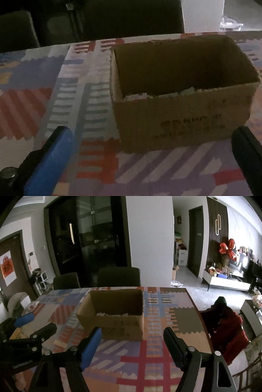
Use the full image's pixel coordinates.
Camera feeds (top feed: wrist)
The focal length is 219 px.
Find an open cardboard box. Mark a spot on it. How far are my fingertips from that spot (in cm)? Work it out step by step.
Where the fingertips would meet: at (152, 126), depth ~ 13.1 cm
Open cardboard box: at (183, 109), depth ~ 31.7 cm
Forward = object depth - fingertip depth = 31.7 - 13.1 = 18.6 cm
Right of the fingertips ~ 4.7 cm
Down from the fingertips ~ 2.4 cm
Distance = sqrt(forward**2 + right**2 + down**2) = sqrt(18.6**2 + 4.7**2 + 2.4**2) = 19.3 cm
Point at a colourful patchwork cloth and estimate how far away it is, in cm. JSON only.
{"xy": [13, 112], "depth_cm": 47.7}
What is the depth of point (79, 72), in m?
0.593
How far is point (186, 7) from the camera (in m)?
1.486
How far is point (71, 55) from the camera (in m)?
0.663
